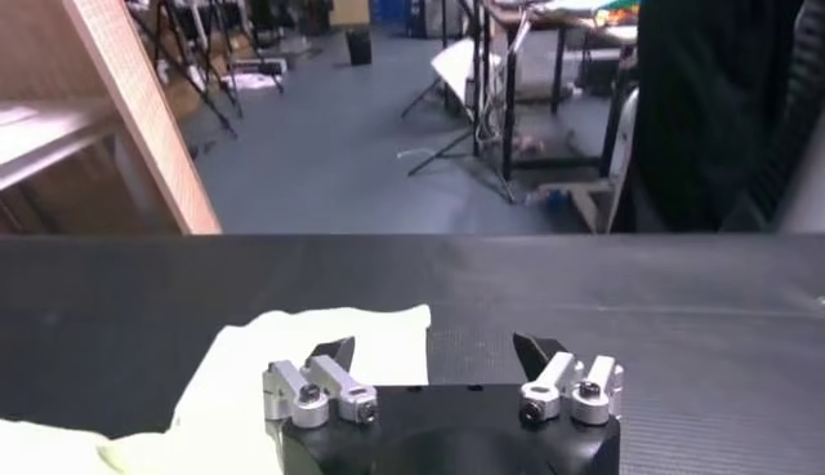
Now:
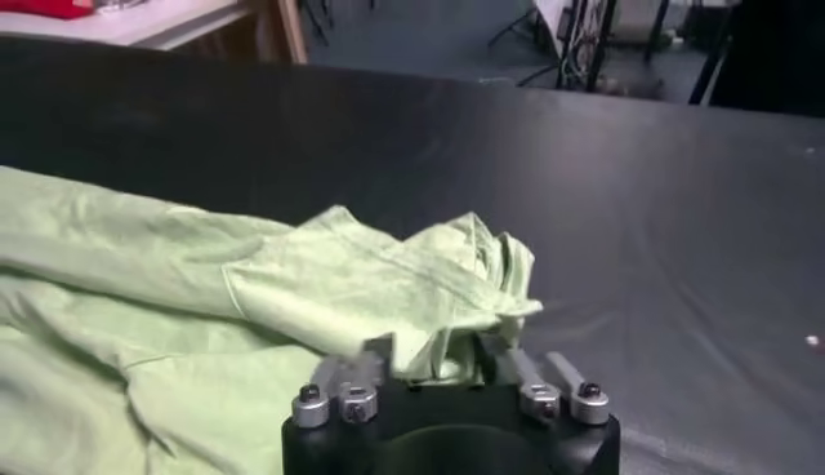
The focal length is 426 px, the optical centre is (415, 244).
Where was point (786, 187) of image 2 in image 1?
out of view
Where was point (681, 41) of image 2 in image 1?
[581, 92]
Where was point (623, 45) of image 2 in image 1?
[530, 102]
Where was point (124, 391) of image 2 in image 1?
out of view
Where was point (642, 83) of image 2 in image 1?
[555, 135]
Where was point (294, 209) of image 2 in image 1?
out of view
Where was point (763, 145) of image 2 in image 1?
[756, 302]
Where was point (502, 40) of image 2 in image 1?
[414, 110]
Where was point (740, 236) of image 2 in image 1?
out of view
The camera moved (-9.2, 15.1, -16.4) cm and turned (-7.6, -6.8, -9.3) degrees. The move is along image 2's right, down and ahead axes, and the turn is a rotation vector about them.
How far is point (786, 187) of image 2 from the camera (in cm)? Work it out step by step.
Match in image 1: out of view, so can't triangulate
Depth by eye: about 38.8 cm
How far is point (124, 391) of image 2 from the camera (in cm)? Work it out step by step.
Match in image 1: out of view, so can't triangulate
Depth by eye: about 25.3 cm
